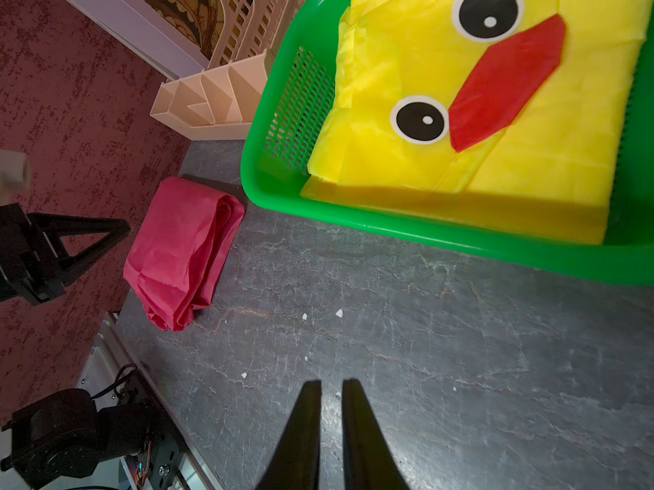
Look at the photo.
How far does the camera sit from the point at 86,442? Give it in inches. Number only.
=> 13.4
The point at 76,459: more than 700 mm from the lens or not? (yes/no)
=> no
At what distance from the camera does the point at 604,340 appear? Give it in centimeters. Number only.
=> 19.3
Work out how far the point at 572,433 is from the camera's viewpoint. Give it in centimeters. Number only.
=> 19.0
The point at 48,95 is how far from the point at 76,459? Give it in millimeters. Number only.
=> 553
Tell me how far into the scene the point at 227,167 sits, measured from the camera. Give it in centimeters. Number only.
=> 52.1
